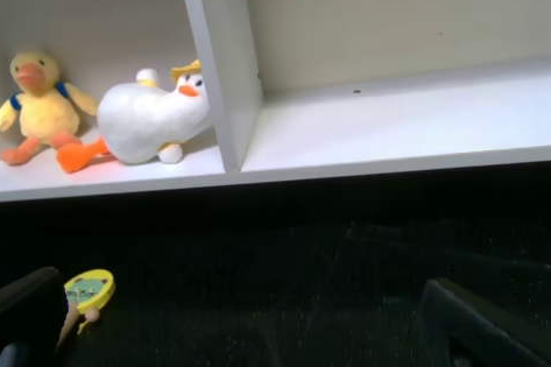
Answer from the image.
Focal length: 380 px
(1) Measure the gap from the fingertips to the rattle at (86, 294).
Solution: 286 mm.
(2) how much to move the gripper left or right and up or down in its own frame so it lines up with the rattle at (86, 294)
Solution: 144 mm left, 187 mm down.
